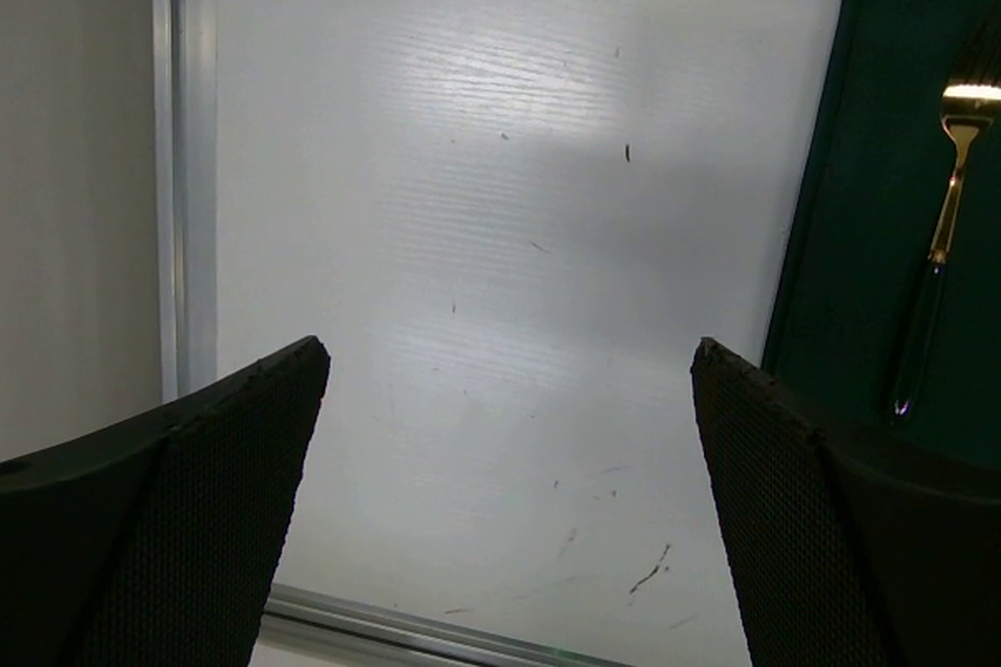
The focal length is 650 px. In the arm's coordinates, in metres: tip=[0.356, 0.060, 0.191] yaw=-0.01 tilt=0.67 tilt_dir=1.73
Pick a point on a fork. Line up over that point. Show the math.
Fork: pixel (986, 65)
Spot straight below the gripper: (568, 230)
Error right in the picture ≈ 0.174 m
Error up in the picture ≈ 0.077 m
Picture right, in the arm's axes = (cos(yaw), sin(yaw)) = (cos(-0.01), sin(-0.01)) = (1.000, -0.010)
Picture up, in the arm's axes = (-sin(yaw), cos(yaw)) = (0.010, 1.000)
Move = error right × picture right + error up × picture up = 0.174 × (1.000, -0.010) + 0.077 × (0.010, 1.000) = (0.175, 0.075) m
Target = tip + move = (0.356, 0.060) + (0.175, 0.075) = (0.531, 0.135) m
Length of the move = √(0.175² + 0.075²) = 0.190 m
Lined up to begin with (within 0.02 m)? 0.190 ≥ 0.02, so no
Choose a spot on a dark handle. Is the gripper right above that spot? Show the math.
Dark handle: pixel (913, 350)
Spot straight below the gripper: (568, 230)
Error right in the picture ≈ 0.164 m
Error up in the picture ≈ -0.050 m
Picture right, in the arm's axes = (cos(yaw), sin(yaw)) = (cos(-0.01), sin(-0.01)) = (1.000, -0.010)
Picture up, in the arm's axes = (-sin(yaw), cos(yaw)) = (0.010, 1.000)
Move = error right × picture right + error up × picture up = 0.164 × (1.000, -0.010) + (-0.050) × (0.010, 1.000) = (0.164, -0.052) m
Target = tip + move = (0.356, 0.060) + (0.164, -0.052) = (0.520, 0.008) m
Length of the move = √(0.164² + (-0.052)²) = 0.172 m
Lined up (within 0.02 m)? 0.172 ≥ 0.02, so no
